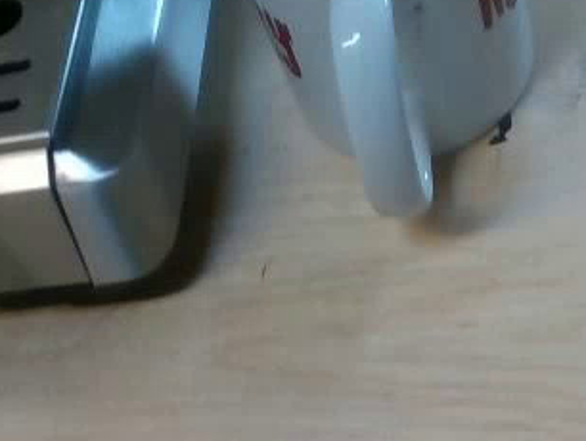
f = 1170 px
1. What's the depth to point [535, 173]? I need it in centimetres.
around 35.8 cm
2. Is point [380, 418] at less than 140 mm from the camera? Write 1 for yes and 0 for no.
0
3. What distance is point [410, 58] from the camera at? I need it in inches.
around 13.3 in
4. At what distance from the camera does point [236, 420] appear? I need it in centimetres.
around 33.4 cm
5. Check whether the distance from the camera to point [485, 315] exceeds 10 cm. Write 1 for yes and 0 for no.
1
